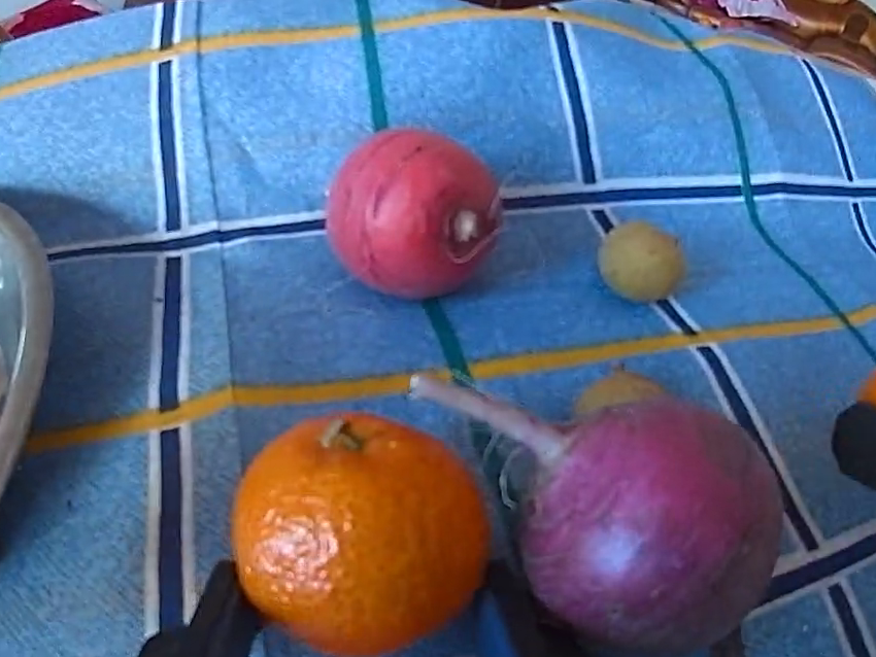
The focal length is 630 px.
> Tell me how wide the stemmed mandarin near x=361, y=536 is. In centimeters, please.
4.4 cm
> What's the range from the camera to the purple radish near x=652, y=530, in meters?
0.086 m
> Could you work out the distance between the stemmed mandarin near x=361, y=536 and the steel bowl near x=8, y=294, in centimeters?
12.6 cm
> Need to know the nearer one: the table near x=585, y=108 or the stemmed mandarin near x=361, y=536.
the stemmed mandarin
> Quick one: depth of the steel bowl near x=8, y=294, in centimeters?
15.4 cm
